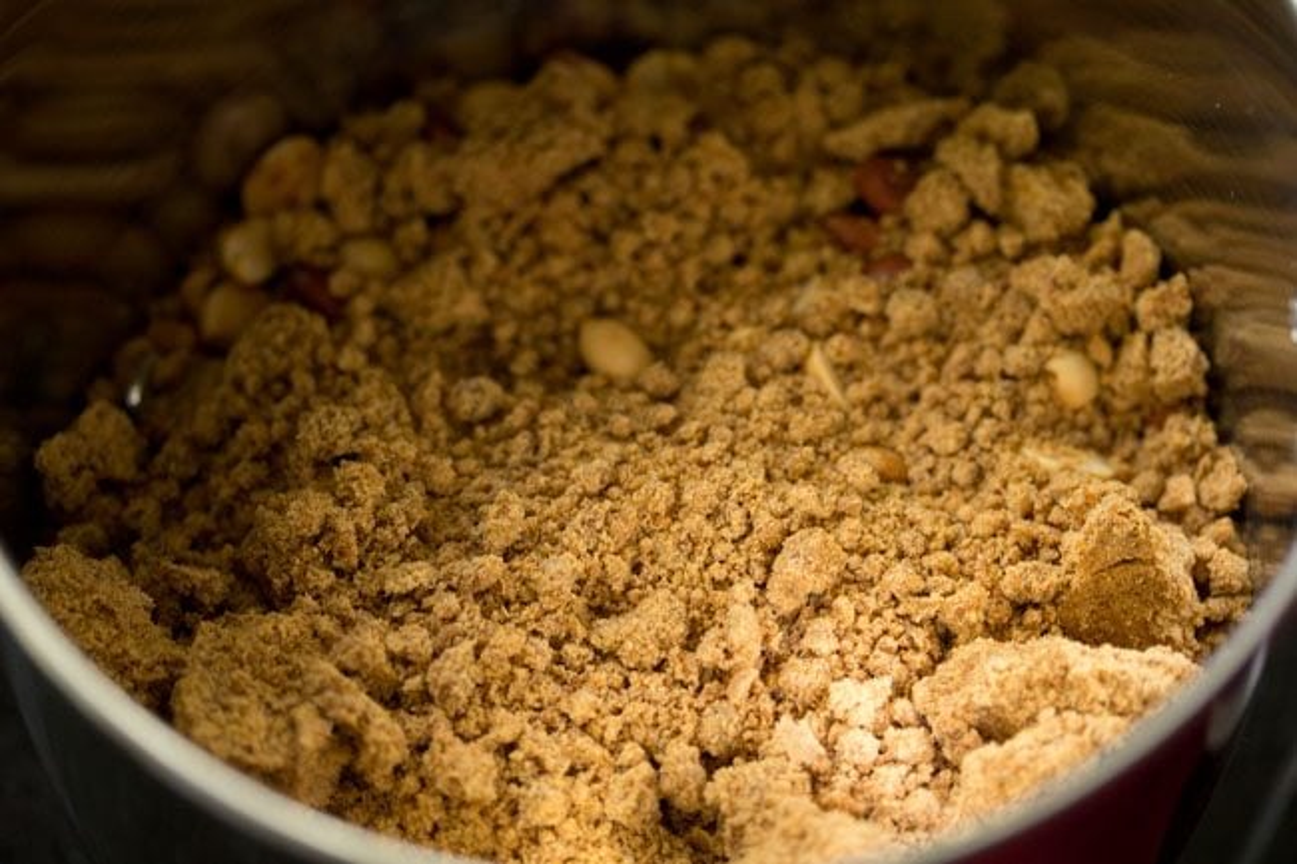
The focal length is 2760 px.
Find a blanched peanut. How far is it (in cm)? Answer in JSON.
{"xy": [284, 176], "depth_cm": 39.6}
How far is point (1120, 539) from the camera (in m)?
0.342
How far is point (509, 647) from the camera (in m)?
0.336
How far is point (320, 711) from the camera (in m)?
0.321
